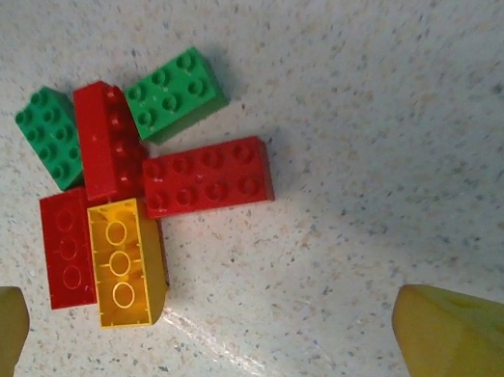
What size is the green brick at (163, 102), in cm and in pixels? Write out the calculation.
Physical span ~ 4.8 cm
Endpoints: (134, 119), (213, 74)
Apparent span = sqrt((213 - 134)**2 + (119 - 74)**2) = 91 px
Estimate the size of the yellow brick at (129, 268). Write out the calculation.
Physical span ~ 6.4 cm
Endpoints: (121, 202), (136, 326)
Apparent span = sqrt((136 - 121)**2 + (326 - 202)**2) = 125 px
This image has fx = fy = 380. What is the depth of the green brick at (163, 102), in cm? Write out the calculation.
Depth = focal length * physical span / apparent span = 380 * 4.8 / 91 = 20.0 cm
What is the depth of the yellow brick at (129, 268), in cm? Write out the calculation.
Depth = focal length * physical span / apparent span = 380 * 6.4 / 125 = 19.5 cm
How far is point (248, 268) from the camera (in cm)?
19.3
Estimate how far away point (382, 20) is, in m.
0.182
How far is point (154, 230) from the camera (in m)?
0.204
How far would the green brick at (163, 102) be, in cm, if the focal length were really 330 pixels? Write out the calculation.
Depth = focal length * physical span / apparent span = 330 * 4.8 / 91 = 17.4 cm
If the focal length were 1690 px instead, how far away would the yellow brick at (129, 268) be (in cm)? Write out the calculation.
Depth = focal length * physical span / apparent span = 1690 * 6.4 / 125 = 86.5 cm
